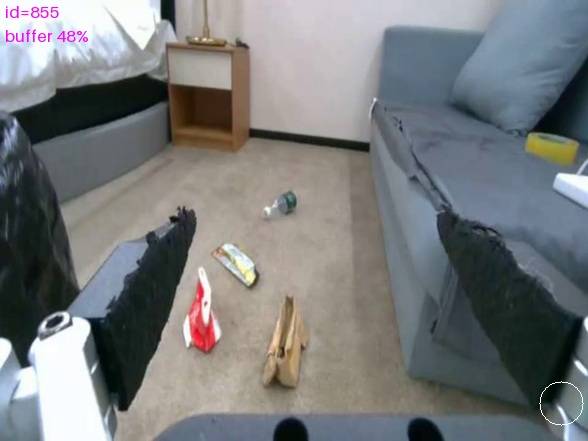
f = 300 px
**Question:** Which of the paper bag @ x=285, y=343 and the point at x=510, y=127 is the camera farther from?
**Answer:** the point at x=510, y=127

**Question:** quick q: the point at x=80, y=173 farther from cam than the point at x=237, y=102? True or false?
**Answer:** false

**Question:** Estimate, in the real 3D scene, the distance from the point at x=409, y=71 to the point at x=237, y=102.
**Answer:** 99.5 cm

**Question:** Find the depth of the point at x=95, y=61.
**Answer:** 121.9 cm

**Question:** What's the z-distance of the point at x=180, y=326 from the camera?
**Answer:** 73.8 cm

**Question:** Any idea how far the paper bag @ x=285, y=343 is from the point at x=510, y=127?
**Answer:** 100.4 cm

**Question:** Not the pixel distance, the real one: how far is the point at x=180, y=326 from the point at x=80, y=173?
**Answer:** 83.9 cm

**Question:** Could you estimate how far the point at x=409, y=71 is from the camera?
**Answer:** 166.6 cm

